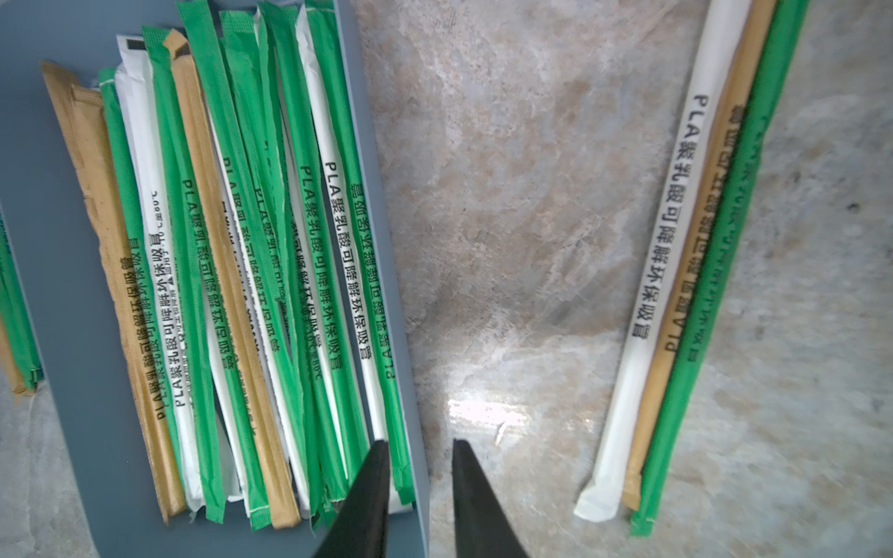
To bring the tool in line with the white straw at <672, 218>, nudge it right.
The along-axis distance from the fingertips to the white straw at <672, 218> works out to 6.0 cm.
